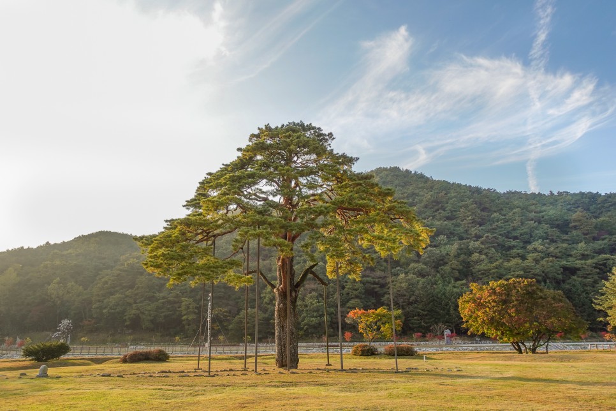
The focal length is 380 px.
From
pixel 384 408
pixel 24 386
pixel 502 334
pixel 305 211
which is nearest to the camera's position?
pixel 384 408

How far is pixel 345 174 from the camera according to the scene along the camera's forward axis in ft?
60.5

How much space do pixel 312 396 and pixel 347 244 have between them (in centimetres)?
1124

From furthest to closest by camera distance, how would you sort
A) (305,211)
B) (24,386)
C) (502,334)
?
(502,334), (305,211), (24,386)

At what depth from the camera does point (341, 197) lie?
1652 cm

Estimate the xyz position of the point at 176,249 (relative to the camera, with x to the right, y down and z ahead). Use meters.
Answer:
(-5.38, 1.79, 15.50)

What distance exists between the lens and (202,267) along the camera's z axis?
15.0 meters

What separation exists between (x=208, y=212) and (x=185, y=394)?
825cm

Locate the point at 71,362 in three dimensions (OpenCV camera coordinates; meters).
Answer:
(-14.23, 9.44, 22.77)

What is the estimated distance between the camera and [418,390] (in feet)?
32.2

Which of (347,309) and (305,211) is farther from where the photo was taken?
(347,309)

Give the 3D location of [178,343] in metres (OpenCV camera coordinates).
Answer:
(-18.38, 19.65, 53.97)

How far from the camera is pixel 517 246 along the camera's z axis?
7294 cm

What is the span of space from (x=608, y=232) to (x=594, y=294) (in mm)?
26432

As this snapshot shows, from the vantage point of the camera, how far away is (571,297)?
199ft

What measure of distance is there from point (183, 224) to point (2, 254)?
7874 cm

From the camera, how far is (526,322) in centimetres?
2705

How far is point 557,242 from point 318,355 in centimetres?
6609

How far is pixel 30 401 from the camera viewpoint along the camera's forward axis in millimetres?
8984

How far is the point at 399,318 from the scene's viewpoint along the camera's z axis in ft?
173

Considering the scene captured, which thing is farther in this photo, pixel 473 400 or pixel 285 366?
pixel 285 366

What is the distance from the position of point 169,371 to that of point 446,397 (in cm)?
1268

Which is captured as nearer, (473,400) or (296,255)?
(473,400)
